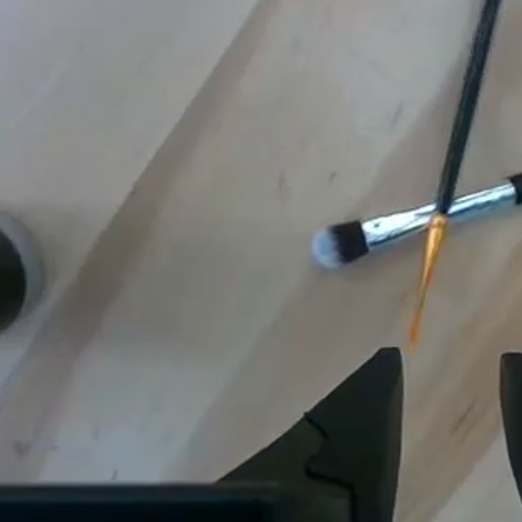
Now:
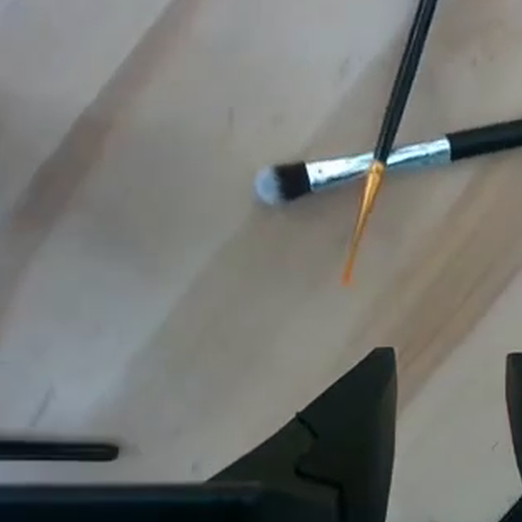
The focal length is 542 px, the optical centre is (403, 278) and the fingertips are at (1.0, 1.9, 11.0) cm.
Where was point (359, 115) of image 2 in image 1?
[417, 164]
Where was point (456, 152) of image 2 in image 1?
[520, 196]
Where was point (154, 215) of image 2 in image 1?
[206, 293]
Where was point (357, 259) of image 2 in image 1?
[423, 316]
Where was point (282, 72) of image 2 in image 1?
[333, 129]
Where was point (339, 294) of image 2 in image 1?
[403, 353]
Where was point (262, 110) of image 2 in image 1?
[312, 172]
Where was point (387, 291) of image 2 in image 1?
[453, 346]
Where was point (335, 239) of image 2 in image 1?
[395, 297]
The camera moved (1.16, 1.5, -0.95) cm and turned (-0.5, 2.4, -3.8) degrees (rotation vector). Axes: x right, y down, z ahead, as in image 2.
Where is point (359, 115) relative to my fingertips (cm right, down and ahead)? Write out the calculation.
In image 1: (417, 164)
Lens distortion: small
With the camera's turn undone = (417, 164) rotated by (0.5, -2.4, 3.8) degrees = (402, 160)
Parallax in y = 160 - 115 = 45 px
Pixels from centre = 160 - 278 = -118 px
Depth = (focal length × move down - pixels from centre × move ahead) / parallax = (542 × 1.5 - (-118) × (-0.95)) / 45 = (813 - 112.1) / 45 = 700.9 / 45 = 15.6 cm
Right of the camera = (x - centre x) × depth / focal length = (359 - 403) × 15.6 / 542 = -1.3 cm
Down from the camera = (y - centre y) × depth / focal length = (115 - 278) × 15.6 / 542 = -4.7 cm
From the fingertips = (right, down, depth) - fingertips = (-1.3, -4.7, 15.6) - (1.0, 1.9, 11.0) = (-2.3, -6.6, 4.6) cm
Between the fingers? no
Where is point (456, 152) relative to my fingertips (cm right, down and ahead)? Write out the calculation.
In image 1: (520, 196)
Lens distortion: small
With the camera's turn undone = (520, 196) rotated by (0.5, -2.4, 3.8) degrees = (502, 199)
Parallax in y = 199 - 152 = 47 px
Pixels from centre = 199 - 278 = -79 px
Depth = (focal length × move down - pixels from centre × move ahead) / parallax = (542 × 1.5 - (-79) × (-0.95)) / 47 = (813 - 75.05) / 47 = 737.95 / 47 = 15.7 cm
Right of the camera = (x - centre x) × depth / focal length = (456 - 403) × 15.7 / 542 = 1.5 cm
Down from the camera = (y - centre y) × depth / focal length = (152 - 278) × 15.7 / 542 = -3.6 cm
From the fingertips = (right, down, depth) - fingertips = (1.5, -3.6, 15.7) - (1.0, 1.9, 11.0) = (0.5, -5.5, 4.7) cm
Between the fingers? no
